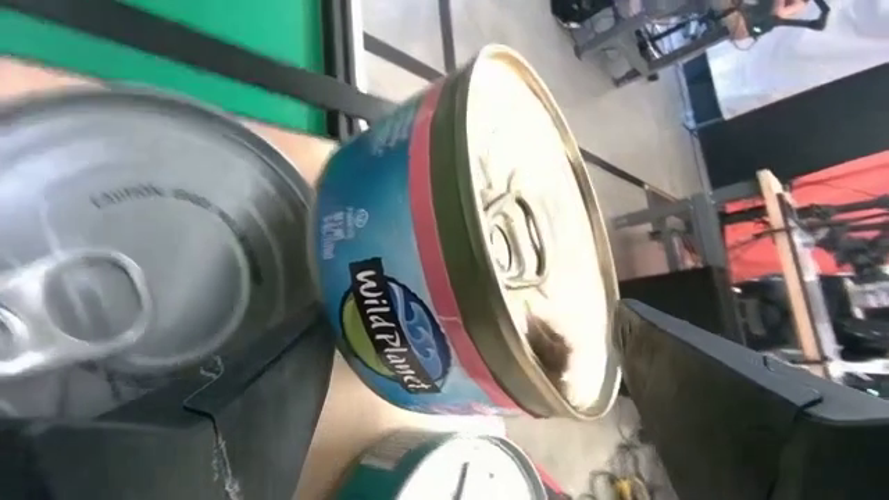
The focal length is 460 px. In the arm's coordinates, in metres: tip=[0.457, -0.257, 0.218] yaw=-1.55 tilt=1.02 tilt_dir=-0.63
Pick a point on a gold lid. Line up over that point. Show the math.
Gold lid: at (535, 222)
Where the gripper would land: (384, 344)
Gap right in the picture ≈ 0.011 m
Gap up in the picture ≈ 0.028 m
Picture right, in the arm's axes = (cos(yaw), sin(yaw)) = (cos(-1.55), sin(-1.55)) = (0.021, -1.000)
Picture up, in the arm's axes = (-sin(yaw), cos(yaw)) = (1.000, 0.021)
Move = gap right * picture right + gap up * picture up = 0.011 * (0.021, -1.000) + 0.028 * (1.000, 0.021) = (0.028, -0.010) m
Goal = tip + move = (0.457, -0.257) + (0.028, -0.010) = (0.485, -0.267) m
Length of the move = sqrt(0.028^2 + (-0.010)^2) = 0.030 m
Already lined up (within 0.02 m)? 0.030 >= 0.02, so no
